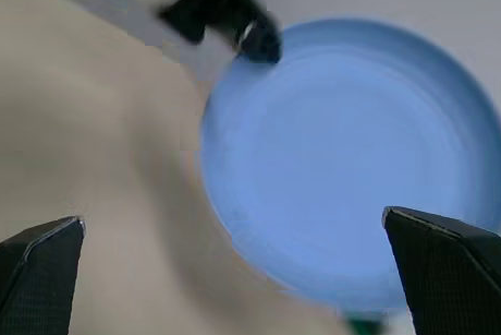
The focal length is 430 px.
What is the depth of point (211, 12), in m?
0.29
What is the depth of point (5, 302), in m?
0.06
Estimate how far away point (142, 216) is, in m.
0.40
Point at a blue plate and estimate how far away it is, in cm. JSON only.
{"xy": [367, 121], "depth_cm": 31.2}
